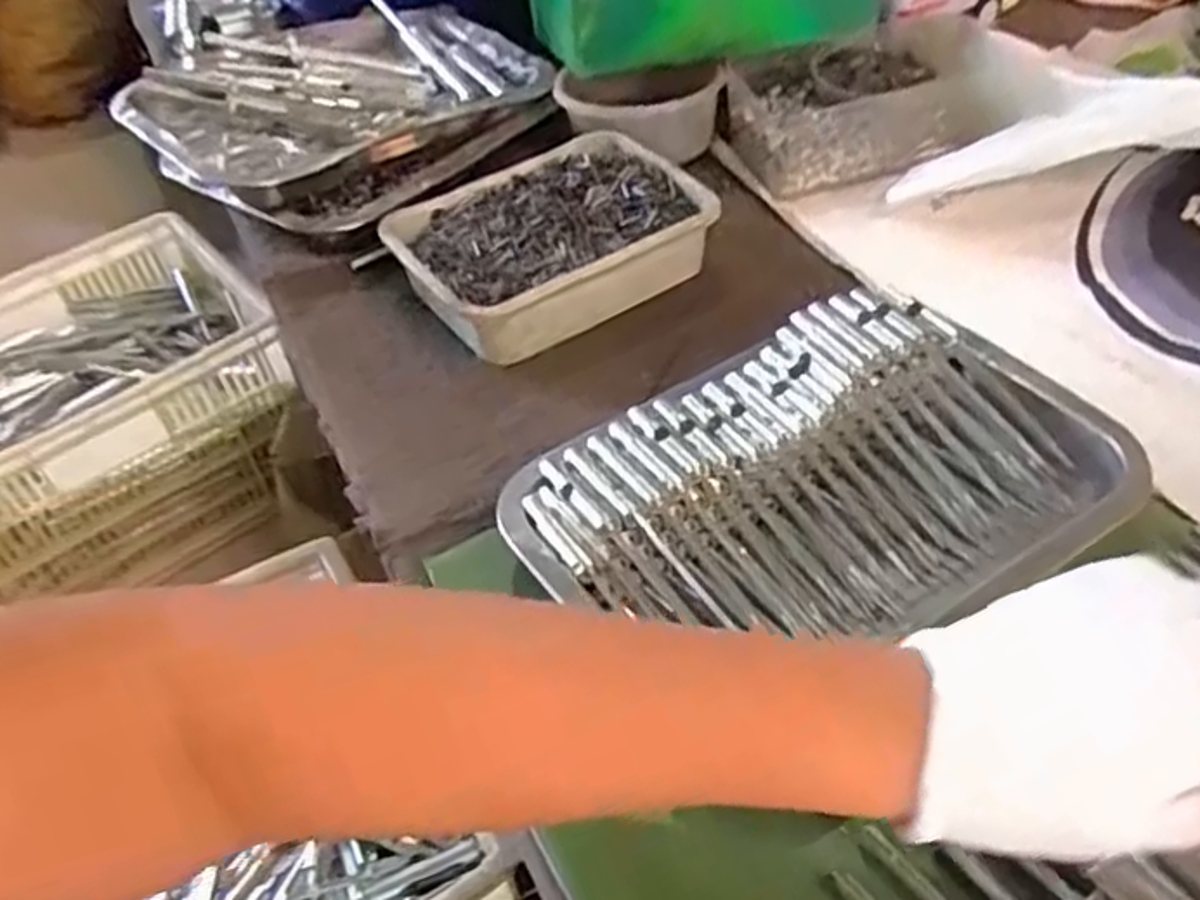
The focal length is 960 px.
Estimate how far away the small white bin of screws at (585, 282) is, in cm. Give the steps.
Edges: (422, 302), (702, 185)
Actual size ≈ 18.5 cm
Apparent size = √((702 − 422)² + (302 − 185)²) = 303 px
Distance = focal length × actual size / apparent size = 960 × 18.5 / 303 = 58.6 cm
